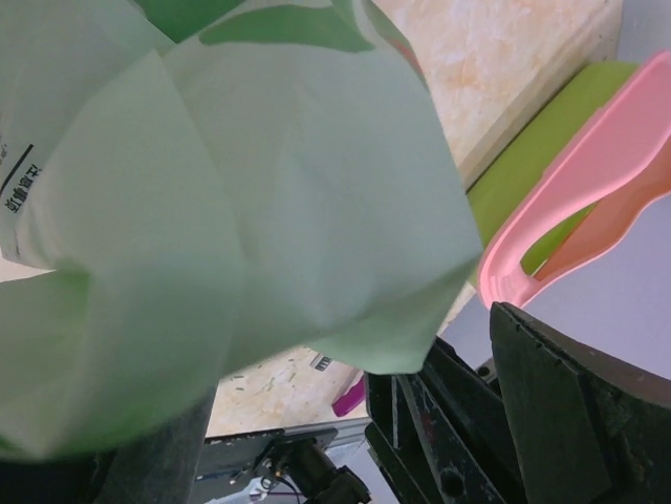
Depth reading at the point at x=1, y=463? Round it.

Roughly 2 inches.

How far does the point at x=437, y=410 lie from the point of view of this shot? Round it.

It's 6 inches away.

how far the point at x=631, y=117 from the point at x=556, y=146
Round it.

Looks like 3 inches.

The point at x=631, y=117 is how far from the camera? Round it.

Looks like 19 inches.

